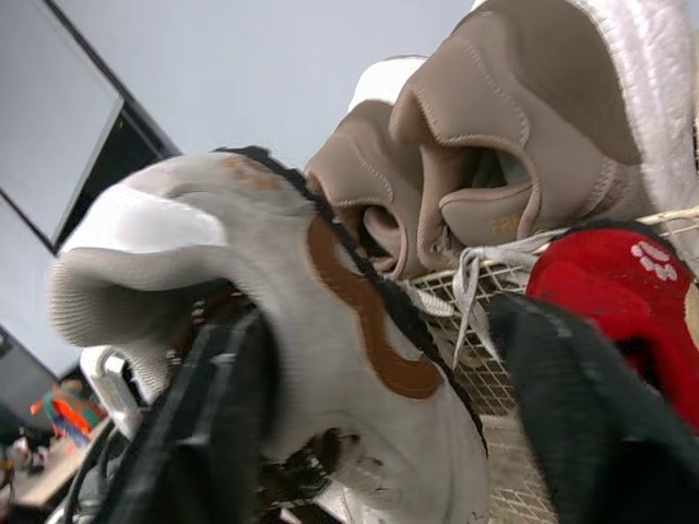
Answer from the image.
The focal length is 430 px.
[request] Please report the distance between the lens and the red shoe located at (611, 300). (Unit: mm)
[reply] 135
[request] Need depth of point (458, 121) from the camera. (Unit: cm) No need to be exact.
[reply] 16
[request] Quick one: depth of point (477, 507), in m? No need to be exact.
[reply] 0.12
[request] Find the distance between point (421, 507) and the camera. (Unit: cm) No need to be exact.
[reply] 11
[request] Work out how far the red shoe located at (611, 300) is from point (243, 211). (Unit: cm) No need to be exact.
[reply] 12
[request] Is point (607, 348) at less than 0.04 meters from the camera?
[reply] no
